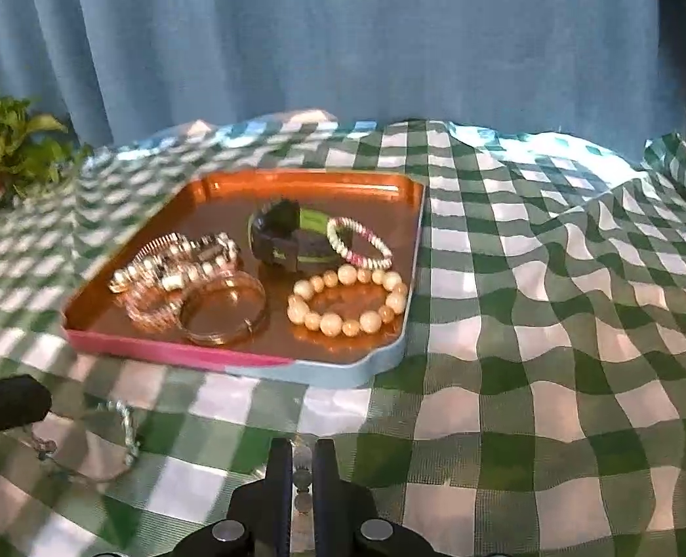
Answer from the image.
At what distance from the camera does the surface at (536, 502) appear, in cm? Answer: Depth: 13.6 centimeters.
What's the depth to the surface at (223, 414), in cm? Answer: Looks like 19.1 centimeters.
I'm wondering how far the surface at (65, 122) is from the surface at (599, 538). (Unit: cm) Answer: That's roughly 89.6 centimeters.
Where along the depth axis is the surface at (65, 122), counting from the camera, in cm? Answer: Its depth is about 60.2 centimeters.
What's the range from the camera to the surface at (444, 259), in cm? Answer: Roughly 29.1 centimeters.
If you stretched a string from the surface at (444, 259) straight to the surface at (404, 478), how long would it be, in cm? Answer: Close to 17.5 centimeters.
